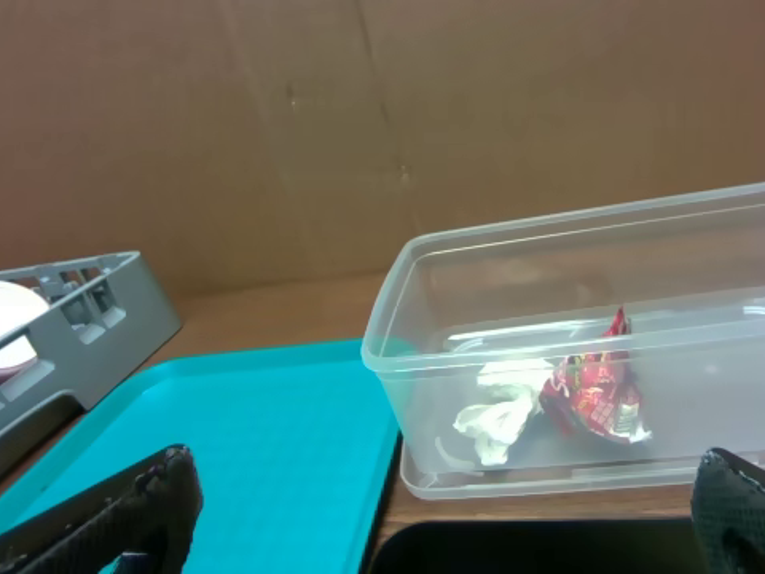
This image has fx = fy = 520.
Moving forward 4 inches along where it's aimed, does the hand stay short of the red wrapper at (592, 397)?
Yes
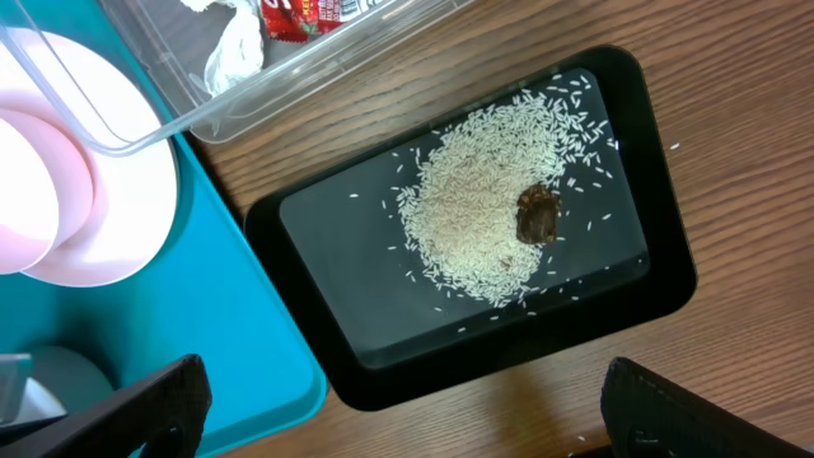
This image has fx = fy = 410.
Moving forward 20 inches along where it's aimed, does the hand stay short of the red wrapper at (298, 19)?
No
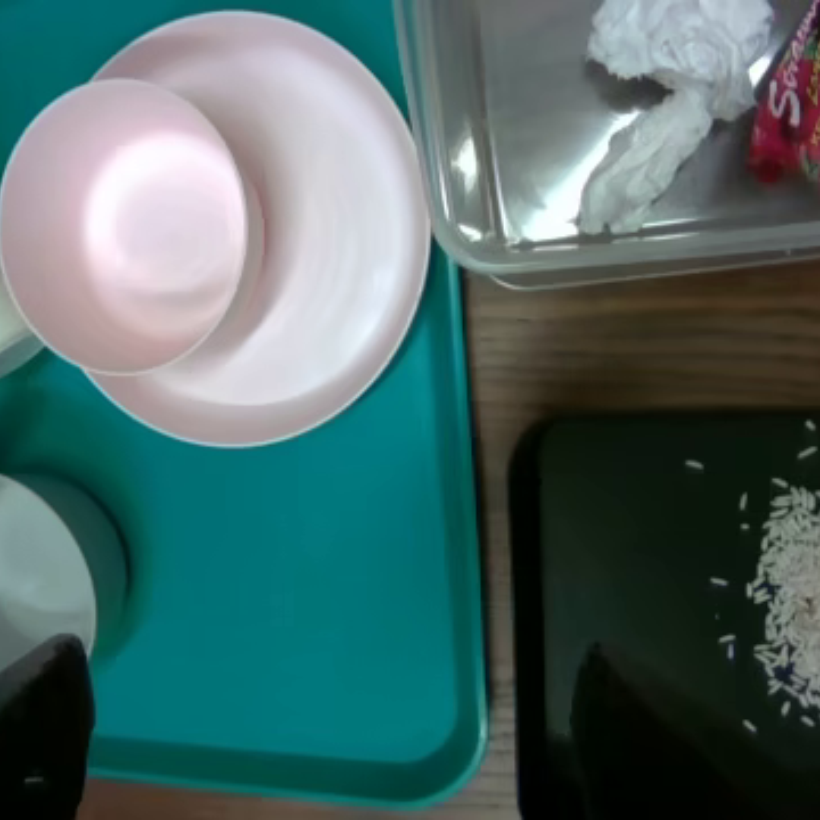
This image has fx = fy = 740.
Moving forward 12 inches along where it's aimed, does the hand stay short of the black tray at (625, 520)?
No
